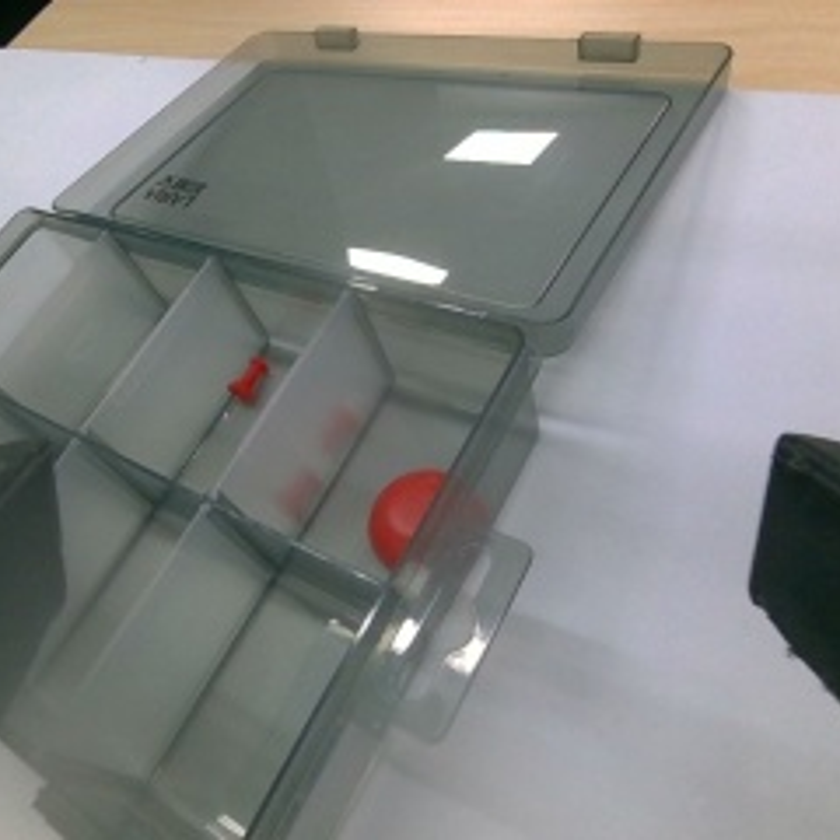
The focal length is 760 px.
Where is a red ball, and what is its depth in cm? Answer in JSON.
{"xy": [400, 509], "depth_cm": 19.1}
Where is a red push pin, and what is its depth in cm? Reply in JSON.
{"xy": [246, 386], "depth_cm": 23.7}
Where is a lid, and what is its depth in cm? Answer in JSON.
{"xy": [435, 166], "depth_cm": 26.5}
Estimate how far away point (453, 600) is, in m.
0.15
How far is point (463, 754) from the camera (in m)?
0.17
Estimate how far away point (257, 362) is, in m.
0.24
